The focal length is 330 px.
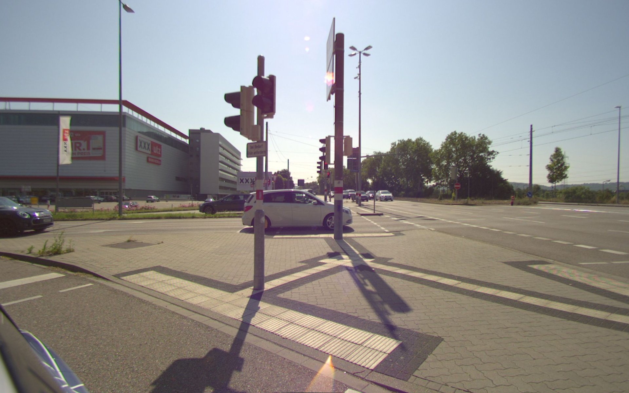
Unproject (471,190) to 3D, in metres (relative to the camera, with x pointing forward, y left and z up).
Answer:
(68.49, -33.92, 0.97)

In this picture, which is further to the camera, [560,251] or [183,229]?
[183,229]

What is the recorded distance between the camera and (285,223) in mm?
12170

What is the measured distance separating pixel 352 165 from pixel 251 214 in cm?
2624

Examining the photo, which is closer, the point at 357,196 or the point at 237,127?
the point at 237,127

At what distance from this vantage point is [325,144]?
9989 millimetres

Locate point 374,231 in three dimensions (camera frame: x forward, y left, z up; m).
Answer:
(11.86, -2.37, -1.27)

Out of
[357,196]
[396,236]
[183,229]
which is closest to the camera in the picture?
[396,236]

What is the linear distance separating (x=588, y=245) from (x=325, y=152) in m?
7.04

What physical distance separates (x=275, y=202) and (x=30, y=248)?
7019 millimetres

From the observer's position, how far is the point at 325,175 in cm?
1924

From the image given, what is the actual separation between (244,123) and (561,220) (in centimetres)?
1507

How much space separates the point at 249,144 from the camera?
509 cm

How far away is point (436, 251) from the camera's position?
7.42 metres

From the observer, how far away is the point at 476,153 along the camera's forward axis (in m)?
69.4

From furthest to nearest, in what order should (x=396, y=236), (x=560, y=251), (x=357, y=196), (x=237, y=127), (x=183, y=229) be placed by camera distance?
(x=357, y=196) > (x=183, y=229) > (x=396, y=236) > (x=560, y=251) > (x=237, y=127)

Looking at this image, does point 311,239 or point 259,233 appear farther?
point 259,233

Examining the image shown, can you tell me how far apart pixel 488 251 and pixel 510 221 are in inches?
326

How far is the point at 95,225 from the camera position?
14.9 m

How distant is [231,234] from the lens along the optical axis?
1061cm

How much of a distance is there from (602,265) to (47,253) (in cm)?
1167

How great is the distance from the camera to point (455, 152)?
248 ft

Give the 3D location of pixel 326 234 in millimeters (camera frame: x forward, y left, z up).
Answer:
(11282, -584, -1301)
